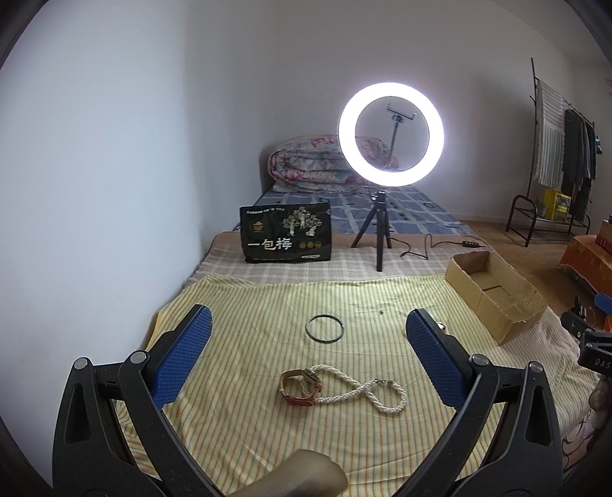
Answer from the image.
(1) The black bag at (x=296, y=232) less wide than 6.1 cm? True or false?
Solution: False.
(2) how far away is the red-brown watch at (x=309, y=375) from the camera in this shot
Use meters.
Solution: Approx. 0.300 m.
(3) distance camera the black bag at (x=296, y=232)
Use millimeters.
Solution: Approx. 605 mm.
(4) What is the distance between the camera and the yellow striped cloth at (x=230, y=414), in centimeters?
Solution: Approx. 24.8 cm.
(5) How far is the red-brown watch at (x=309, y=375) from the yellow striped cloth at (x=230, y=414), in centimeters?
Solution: Approx. 13.0 cm.
